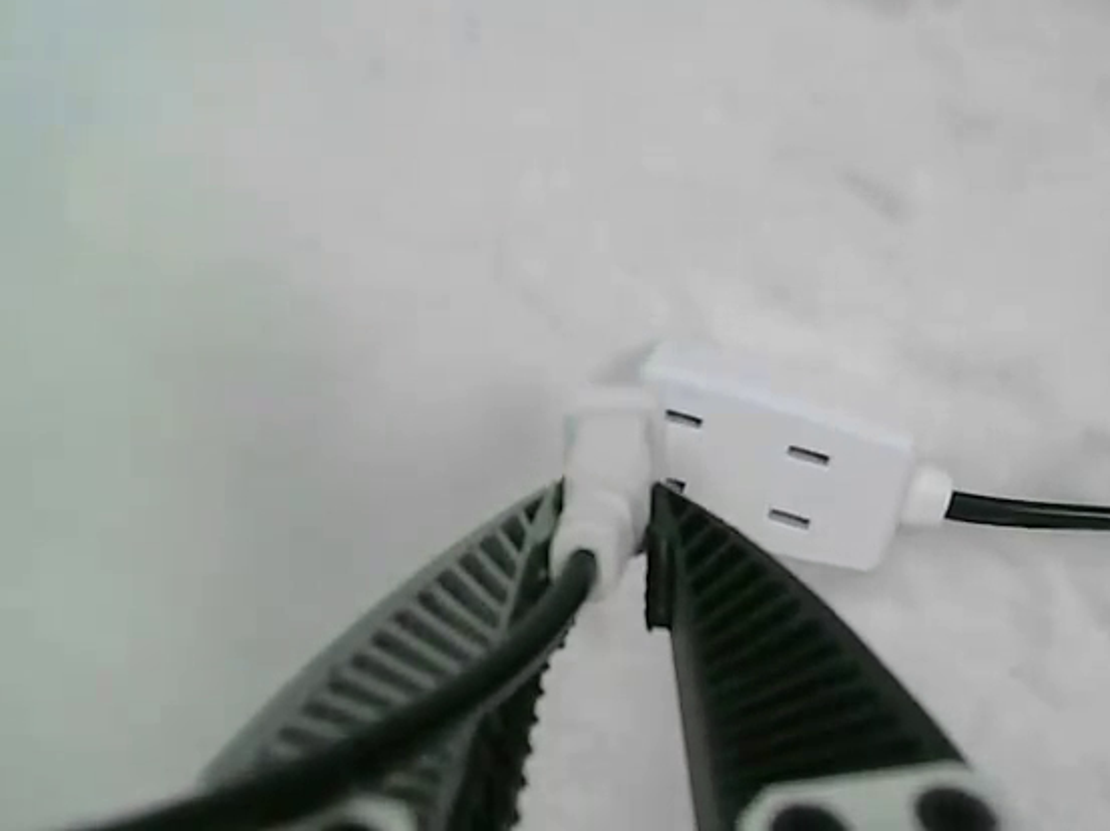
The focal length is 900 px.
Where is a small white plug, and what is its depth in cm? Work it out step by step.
Pixel: (605, 508)
Opposite edges: (564, 485), (648, 496)
Size in pixels = √((648 − 564)² + (496 − 485)²) = 85 px
Actual size ≈ 1.2 cm
Distance = focal length × actual size / size in pixels = 900 × 1.2 / 85 = 12.7 cm
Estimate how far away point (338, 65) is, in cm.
18.1
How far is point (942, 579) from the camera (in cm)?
17.2
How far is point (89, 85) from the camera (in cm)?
19.5
